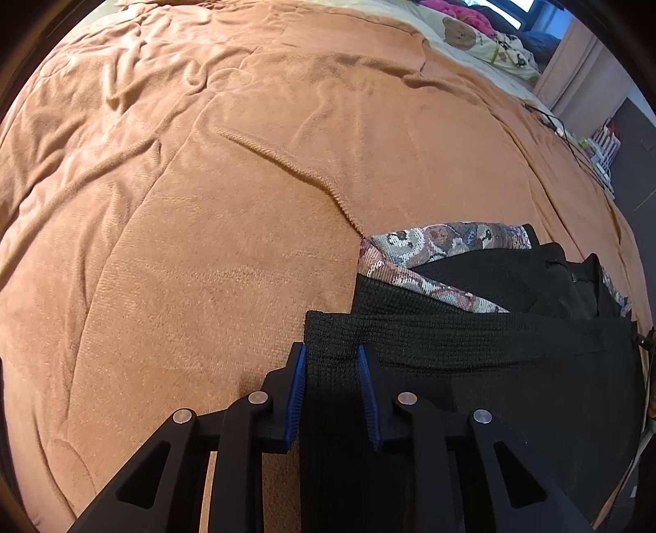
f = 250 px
Q1. What's the z-distance of the spot at column 115, row 257 from the camera? (Unit: cm) Number only.
A1. 11.1

Q2. In this picture, how far from the camera is the orange blanket at column 213, row 230? (Unit: cm) Number only.
A2. 13.0

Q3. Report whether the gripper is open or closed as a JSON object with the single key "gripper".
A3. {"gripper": "open"}

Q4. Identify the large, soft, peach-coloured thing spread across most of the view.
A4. It is a plush blanket spread out over what looks like a bed.

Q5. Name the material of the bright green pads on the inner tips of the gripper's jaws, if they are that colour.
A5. The pads on the jaw tips are blue, not green, and their material can't be told for sure from the photo.

Q6. the black knit garment at column 472, row 361 vs the spot at column 340, row 499, which is further away
A6. black knit garment at column 472, row 361

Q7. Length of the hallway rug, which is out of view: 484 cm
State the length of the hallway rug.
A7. 484 cm

